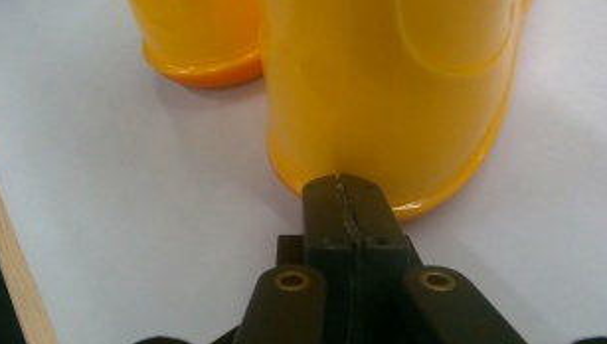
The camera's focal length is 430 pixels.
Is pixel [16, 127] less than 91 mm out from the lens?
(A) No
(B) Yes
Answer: (A) No
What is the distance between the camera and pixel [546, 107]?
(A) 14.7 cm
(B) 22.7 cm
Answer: (A) 14.7 cm
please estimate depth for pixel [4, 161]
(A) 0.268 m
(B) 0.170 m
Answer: (B) 0.170 m
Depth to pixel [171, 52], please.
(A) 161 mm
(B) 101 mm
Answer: (A) 161 mm
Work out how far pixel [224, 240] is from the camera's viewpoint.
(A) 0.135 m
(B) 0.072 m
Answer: (A) 0.135 m
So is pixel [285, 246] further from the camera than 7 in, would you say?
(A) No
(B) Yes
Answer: (A) No
